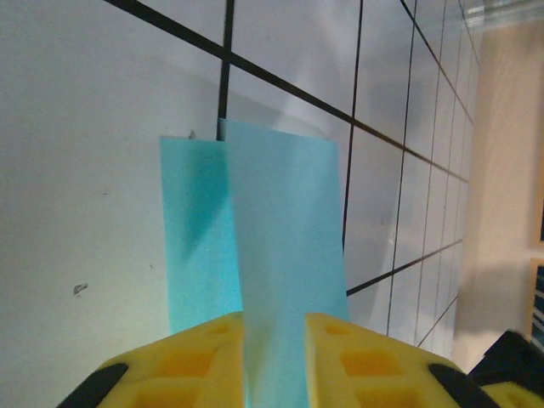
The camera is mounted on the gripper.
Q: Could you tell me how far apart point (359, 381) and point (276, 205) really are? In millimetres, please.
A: About 78 millimetres.
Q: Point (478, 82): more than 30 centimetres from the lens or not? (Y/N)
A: Y.
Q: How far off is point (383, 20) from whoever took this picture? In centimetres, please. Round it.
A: About 21 centimetres.
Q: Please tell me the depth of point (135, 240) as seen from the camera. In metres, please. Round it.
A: About 0.09 metres.
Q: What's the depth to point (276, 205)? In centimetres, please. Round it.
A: About 13 centimetres.
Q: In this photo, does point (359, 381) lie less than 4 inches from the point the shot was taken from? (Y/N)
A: Y.
